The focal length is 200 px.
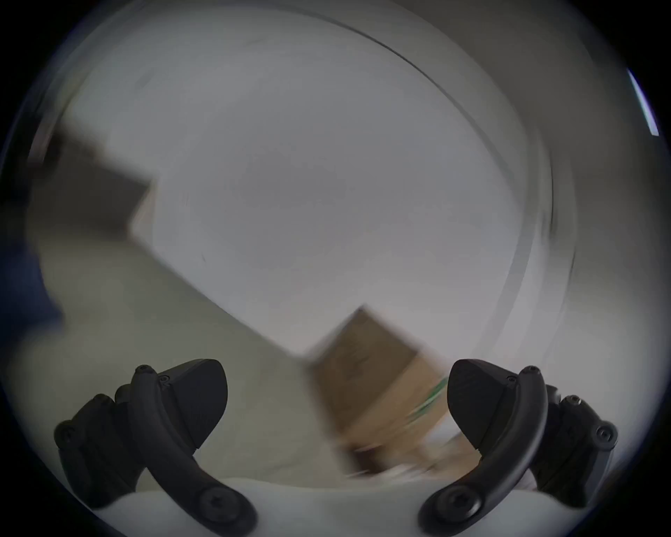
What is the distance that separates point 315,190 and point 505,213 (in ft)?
6.759

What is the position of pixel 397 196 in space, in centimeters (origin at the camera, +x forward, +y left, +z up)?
(122.1, -41.5, 47.8)

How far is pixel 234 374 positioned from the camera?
0.588 m

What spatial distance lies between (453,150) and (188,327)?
214.2cm

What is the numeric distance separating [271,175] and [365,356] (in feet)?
3.501

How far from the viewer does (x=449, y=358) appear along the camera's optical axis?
1520 mm

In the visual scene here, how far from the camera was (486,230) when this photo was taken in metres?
1.505

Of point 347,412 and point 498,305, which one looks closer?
point 347,412

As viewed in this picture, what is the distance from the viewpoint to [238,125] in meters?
0.918

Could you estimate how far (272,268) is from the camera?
1054 mm

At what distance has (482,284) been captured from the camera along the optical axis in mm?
1545

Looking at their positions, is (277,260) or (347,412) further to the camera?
(277,260)

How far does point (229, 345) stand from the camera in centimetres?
73.2

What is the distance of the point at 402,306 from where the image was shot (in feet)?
4.282

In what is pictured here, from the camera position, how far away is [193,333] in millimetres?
602

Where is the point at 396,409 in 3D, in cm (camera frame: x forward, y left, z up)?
(64.3, -24.7, -56.4)

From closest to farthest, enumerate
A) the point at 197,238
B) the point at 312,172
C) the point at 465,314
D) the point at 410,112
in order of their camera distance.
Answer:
the point at 197,238 < the point at 312,172 < the point at 410,112 < the point at 465,314

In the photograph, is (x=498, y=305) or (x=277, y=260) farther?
(x=498, y=305)

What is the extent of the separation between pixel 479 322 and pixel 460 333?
0.318 m

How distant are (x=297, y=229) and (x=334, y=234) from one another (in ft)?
0.697

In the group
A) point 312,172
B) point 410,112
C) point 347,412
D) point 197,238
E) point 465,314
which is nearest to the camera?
point 347,412

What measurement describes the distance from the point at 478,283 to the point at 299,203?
5.439ft

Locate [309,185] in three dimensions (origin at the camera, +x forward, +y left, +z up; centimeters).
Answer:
(107.1, 14.8, 48.0)
